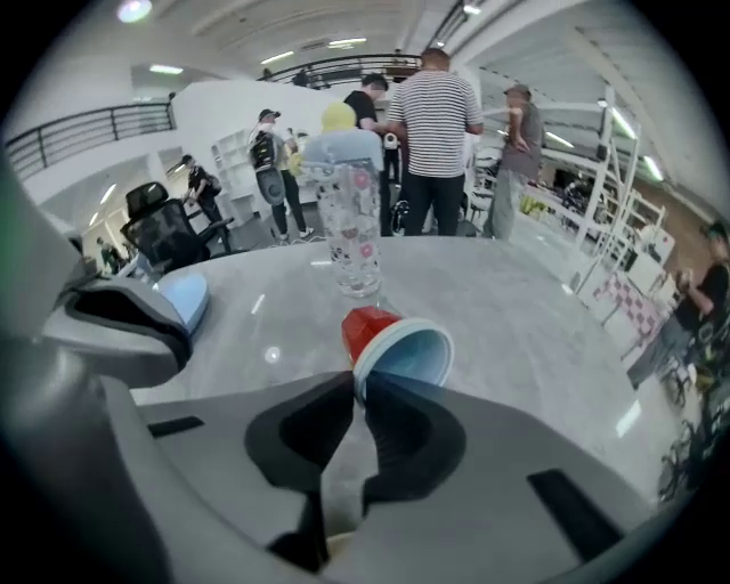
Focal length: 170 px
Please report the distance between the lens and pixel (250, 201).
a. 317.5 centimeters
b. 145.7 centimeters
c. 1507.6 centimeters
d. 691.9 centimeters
a. 317.5 centimeters

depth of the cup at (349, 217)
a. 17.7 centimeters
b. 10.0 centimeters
a. 17.7 centimeters

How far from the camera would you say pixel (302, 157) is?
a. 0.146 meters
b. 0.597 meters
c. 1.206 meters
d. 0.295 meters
a. 0.146 meters

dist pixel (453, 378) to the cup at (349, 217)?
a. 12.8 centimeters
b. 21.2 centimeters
b. 21.2 centimeters

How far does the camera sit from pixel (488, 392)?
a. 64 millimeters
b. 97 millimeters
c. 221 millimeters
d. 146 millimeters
d. 146 millimeters

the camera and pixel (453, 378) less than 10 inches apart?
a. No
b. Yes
b. Yes

